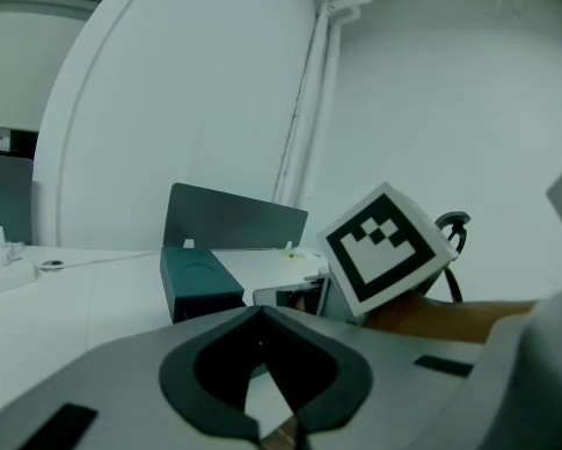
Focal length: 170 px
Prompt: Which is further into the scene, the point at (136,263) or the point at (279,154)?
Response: point at (279,154)

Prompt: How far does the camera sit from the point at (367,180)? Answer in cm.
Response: 100.0

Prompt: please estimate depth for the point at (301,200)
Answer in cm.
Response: 114.2

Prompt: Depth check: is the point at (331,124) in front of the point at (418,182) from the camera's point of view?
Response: no

